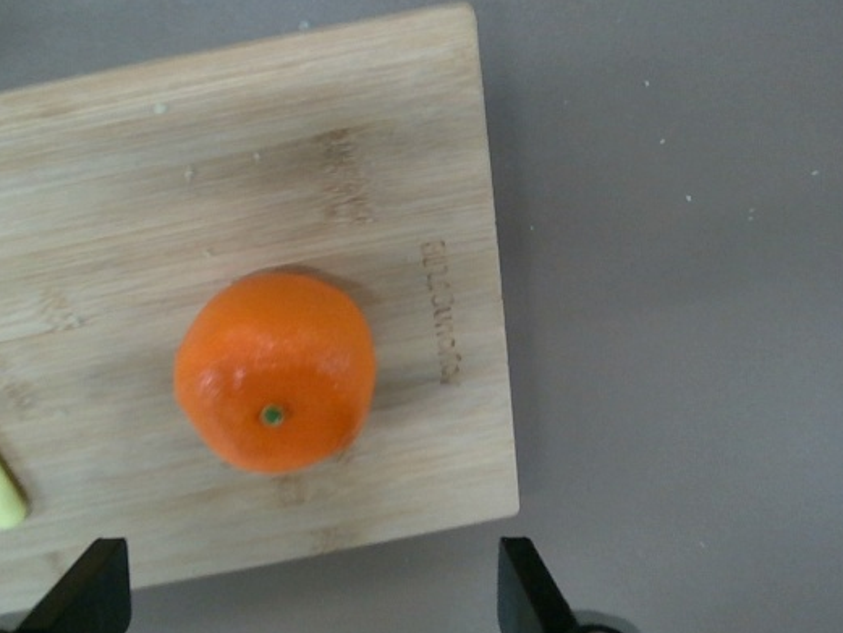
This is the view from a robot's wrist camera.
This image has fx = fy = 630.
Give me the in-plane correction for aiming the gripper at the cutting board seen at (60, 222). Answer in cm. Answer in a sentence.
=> Aiming the tool tip at the cutting board seen at (60, 222) without moving forward requires 10.1 centimetres to the left and 9.0 centimetres up.
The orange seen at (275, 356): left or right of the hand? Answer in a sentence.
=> The side of the gripper that the orange seen at (275, 356) is on is the left.
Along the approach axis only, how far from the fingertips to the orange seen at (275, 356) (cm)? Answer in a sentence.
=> Along the tool axis, the orange seen at (275, 356) sits beyond the tool tip by 4.7 centimetres.
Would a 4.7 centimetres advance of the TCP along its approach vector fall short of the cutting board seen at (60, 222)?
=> Yes.
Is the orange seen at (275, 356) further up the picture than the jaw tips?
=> Yes.
